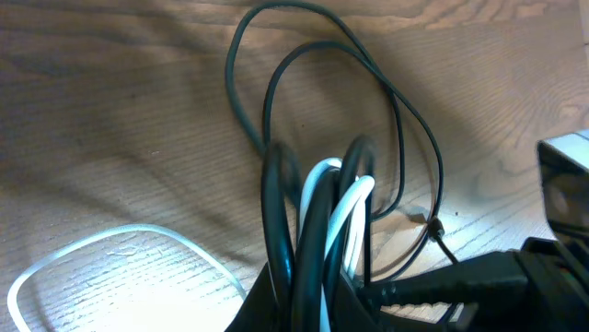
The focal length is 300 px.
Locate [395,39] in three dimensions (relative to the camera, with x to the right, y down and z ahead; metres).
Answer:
(0.099, -0.128, 0.299)

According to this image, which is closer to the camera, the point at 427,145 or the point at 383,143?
the point at 383,143

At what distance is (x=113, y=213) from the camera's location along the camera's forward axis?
0.172 m

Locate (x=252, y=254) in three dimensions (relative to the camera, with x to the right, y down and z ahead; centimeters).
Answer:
(-3.2, 6.4, 21.6)

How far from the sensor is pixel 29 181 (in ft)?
0.502

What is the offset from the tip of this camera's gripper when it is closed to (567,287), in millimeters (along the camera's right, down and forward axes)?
(109, 14, 23)

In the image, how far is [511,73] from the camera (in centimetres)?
42.6

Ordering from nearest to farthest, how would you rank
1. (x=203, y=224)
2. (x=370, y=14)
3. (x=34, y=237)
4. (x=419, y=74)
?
(x=34, y=237) → (x=203, y=224) → (x=370, y=14) → (x=419, y=74)

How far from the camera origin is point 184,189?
0.193 meters

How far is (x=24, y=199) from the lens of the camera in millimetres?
152

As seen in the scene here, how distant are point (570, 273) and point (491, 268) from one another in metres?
0.031

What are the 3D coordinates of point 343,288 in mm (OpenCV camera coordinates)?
(11, 28, 69)

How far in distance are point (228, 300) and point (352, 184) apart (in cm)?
15.4

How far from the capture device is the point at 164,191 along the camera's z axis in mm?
187

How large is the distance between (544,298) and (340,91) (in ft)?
0.643

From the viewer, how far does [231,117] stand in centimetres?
21.0

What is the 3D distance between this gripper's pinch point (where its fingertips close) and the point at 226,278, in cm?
12.8

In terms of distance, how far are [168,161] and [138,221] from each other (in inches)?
1.58

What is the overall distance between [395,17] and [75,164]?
300 mm

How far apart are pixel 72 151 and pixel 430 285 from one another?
194mm

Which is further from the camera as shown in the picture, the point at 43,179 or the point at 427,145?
the point at 427,145

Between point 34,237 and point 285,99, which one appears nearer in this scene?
point 34,237

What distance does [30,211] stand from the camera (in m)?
0.153

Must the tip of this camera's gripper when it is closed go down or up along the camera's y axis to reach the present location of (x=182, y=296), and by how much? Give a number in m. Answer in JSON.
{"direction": "down", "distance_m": 0.049}

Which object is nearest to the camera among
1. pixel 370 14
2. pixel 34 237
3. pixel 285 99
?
pixel 34 237

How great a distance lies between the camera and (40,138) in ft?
0.511

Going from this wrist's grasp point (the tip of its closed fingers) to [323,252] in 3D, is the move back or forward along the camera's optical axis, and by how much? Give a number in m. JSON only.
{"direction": "back", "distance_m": 0.020}
